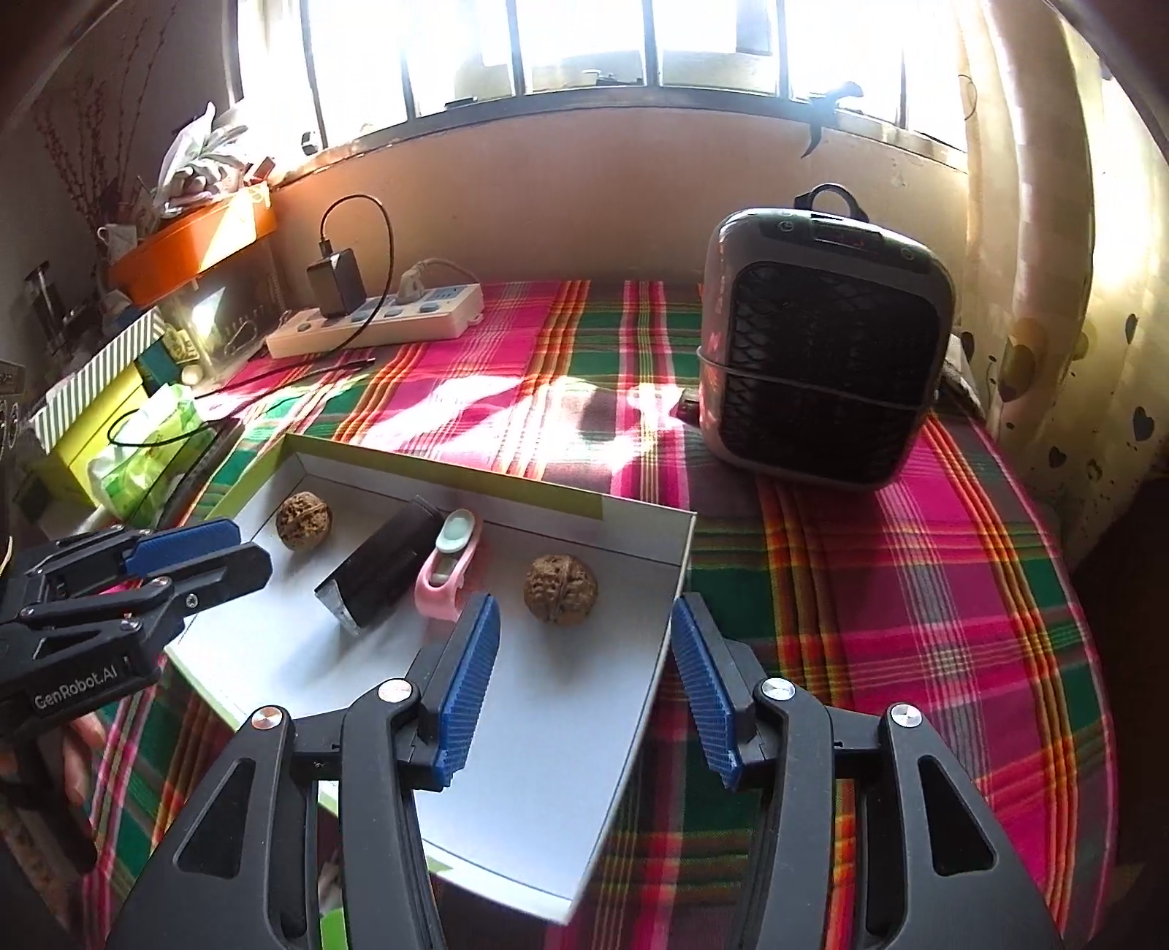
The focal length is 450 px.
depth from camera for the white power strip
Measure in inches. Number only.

14.2

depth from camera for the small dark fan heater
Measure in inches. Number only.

6.0

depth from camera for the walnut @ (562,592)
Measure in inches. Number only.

6.4

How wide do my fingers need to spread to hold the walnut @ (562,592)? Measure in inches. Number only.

1.1

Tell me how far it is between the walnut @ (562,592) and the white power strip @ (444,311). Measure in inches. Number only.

11.8

